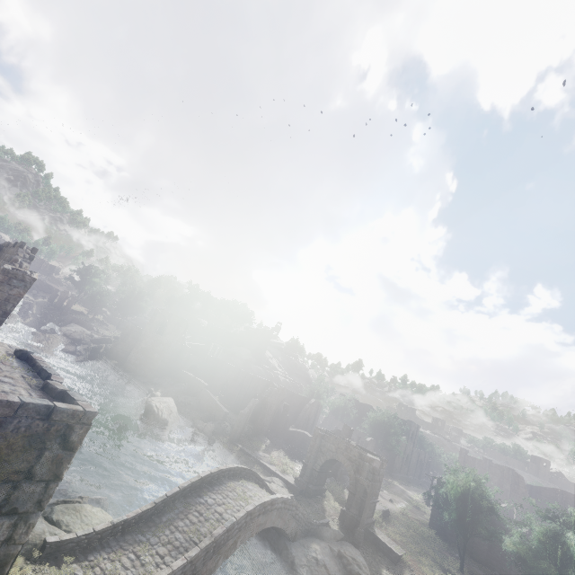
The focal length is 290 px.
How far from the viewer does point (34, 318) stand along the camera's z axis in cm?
5866

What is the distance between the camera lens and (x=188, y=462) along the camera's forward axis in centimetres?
2952

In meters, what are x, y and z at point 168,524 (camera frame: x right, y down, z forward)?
(-6.16, 12.24, 14.87)

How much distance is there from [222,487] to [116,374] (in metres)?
36.0

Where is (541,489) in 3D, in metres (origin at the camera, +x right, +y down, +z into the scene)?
(53.13, 42.23, 60.19)

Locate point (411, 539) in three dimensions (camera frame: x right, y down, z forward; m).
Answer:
(12.75, 25.82, 29.45)

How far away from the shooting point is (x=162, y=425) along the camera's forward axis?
32.9 m

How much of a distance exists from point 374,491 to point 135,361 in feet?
134

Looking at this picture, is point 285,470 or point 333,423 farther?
point 333,423

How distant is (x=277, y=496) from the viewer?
17750mm

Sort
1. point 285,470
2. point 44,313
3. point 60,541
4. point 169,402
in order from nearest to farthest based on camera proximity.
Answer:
1. point 60,541
2. point 285,470
3. point 169,402
4. point 44,313

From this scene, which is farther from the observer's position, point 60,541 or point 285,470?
point 285,470

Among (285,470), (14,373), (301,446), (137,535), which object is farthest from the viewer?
(301,446)

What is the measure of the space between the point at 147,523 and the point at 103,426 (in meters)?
19.2

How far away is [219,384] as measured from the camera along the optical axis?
5547 centimetres

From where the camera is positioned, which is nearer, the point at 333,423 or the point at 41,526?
the point at 41,526

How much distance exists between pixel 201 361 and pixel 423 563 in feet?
144

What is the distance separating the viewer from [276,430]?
44.8 meters

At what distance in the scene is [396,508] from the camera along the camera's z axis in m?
39.1

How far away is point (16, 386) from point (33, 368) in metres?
2.27

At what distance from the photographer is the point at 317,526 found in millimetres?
22688

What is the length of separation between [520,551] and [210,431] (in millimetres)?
31265

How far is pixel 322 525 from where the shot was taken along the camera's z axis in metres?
23.3
